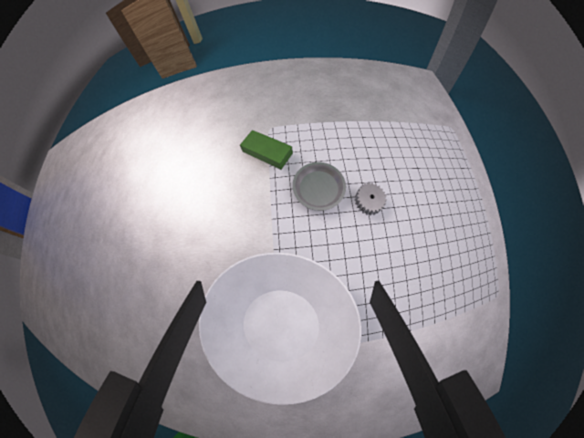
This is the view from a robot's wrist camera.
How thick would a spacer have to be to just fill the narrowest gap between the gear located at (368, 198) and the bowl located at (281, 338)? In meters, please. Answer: Approx. 0.116 m
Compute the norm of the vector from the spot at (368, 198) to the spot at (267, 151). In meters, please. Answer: Approx. 0.182 m
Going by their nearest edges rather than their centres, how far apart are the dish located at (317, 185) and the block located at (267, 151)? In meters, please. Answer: Approx. 0.030 m
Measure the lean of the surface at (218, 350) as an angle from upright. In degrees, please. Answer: Approx. 45°
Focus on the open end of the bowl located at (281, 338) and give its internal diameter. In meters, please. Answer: Approx. 0.208 m
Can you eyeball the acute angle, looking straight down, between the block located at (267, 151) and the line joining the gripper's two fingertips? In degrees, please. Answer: Approx. 31°
